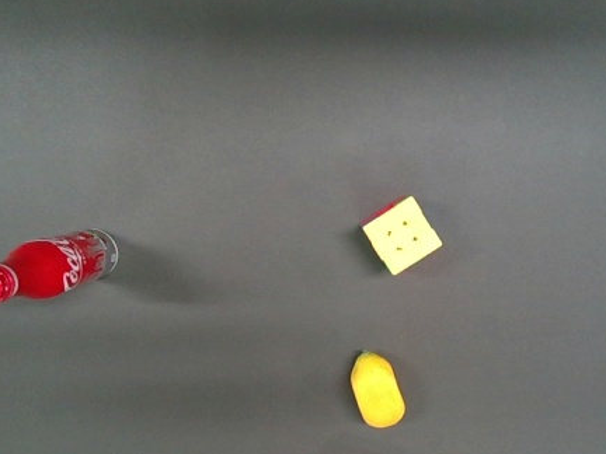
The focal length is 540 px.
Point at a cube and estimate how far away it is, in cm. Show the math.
Pixel: (400, 234)
Opposite edges: (385, 209), (417, 260)
Apparent size = √((417 − 385)² + (260 − 209)²) = 60 px
True size ≈ 5.9 cm
Distance from the camera = focal length × true size / apparent size = 540 × 5.9 / 60 = 53.1 cm
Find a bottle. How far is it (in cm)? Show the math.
Pixel: (41, 269)
Opposite edges: (36, 239), (47, 297)
Apparent size = √((47 − 36)² + (297 − 239)²) = 59 px
True size ≈ 5.0 cm
Distance from the camera = focal length × true size / apparent size = 540 × 5.0 / 59 = 45.8 cm
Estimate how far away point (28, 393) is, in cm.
58.2
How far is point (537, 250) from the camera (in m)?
0.569
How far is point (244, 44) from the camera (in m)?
0.527
